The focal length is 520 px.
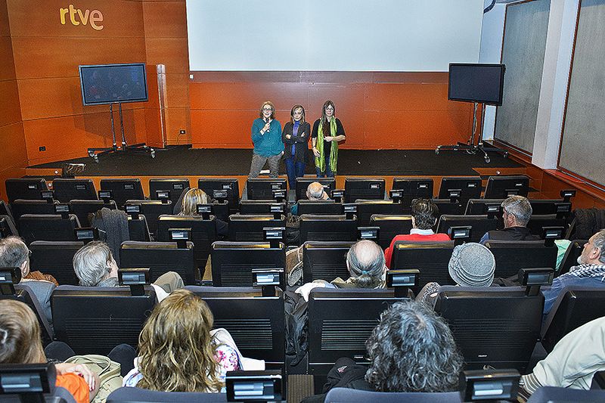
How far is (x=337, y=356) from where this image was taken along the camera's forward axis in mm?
2604

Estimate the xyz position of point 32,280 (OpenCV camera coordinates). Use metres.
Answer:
(-1.47, 0.43, 2.83)

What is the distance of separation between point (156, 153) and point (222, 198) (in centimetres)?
450

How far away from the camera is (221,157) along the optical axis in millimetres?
9328

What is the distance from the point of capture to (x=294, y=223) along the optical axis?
15.6 ft

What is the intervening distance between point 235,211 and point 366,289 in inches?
149

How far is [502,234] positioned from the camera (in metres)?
3.95

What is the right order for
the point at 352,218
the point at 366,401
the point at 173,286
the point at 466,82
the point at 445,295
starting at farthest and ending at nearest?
the point at 466,82, the point at 352,218, the point at 173,286, the point at 445,295, the point at 366,401

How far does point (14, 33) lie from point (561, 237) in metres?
8.45

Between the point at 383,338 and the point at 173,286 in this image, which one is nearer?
the point at 383,338

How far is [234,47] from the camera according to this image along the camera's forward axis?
9.65 metres

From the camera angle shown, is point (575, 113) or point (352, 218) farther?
point (575, 113)

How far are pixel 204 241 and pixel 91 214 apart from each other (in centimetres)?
108

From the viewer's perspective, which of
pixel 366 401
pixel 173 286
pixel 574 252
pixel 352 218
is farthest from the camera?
pixel 352 218

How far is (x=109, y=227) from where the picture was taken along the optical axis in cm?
431

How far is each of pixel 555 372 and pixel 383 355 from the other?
2.78ft

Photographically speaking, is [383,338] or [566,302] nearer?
[383,338]

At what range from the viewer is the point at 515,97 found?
9305 millimetres

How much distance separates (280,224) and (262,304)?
69.2 inches

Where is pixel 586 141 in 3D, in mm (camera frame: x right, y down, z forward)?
(3716, -782, 6824)

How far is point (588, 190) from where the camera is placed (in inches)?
258

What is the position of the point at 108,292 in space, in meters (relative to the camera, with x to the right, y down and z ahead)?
(-0.91, 0.43, 2.45)

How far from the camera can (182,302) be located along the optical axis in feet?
5.93
